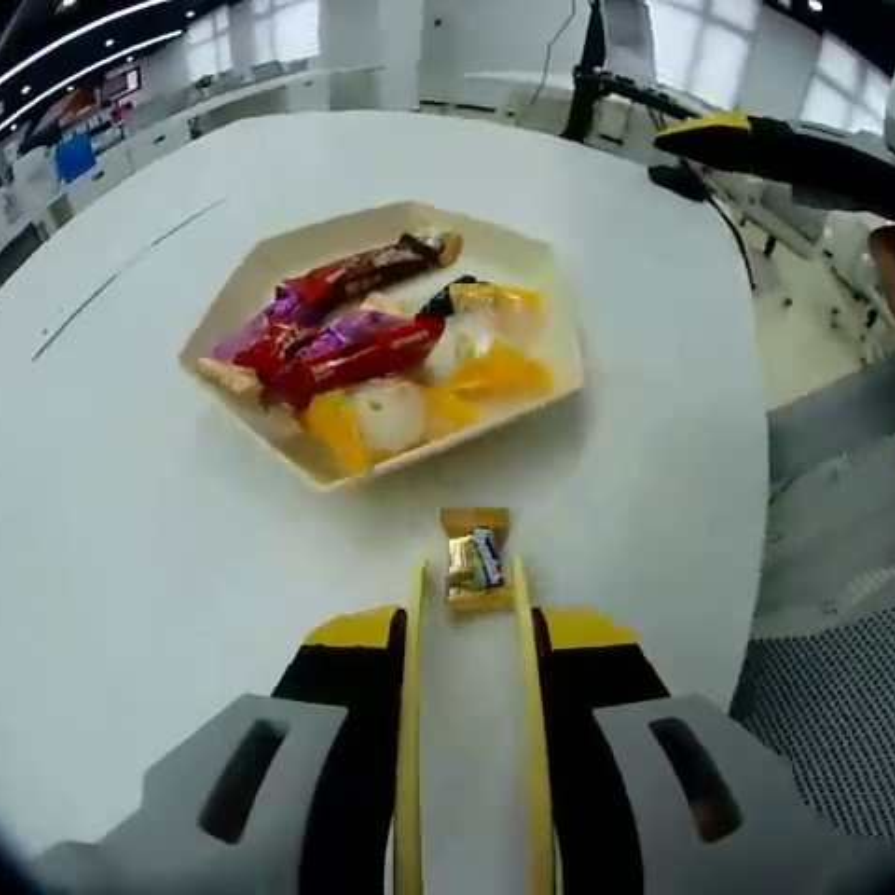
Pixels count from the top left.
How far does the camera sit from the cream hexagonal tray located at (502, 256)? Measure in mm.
About 238 mm.
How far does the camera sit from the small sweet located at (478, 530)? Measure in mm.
About 148 mm.
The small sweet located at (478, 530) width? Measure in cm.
About 1.9 cm.
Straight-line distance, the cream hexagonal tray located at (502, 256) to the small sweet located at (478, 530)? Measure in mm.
About 181 mm.
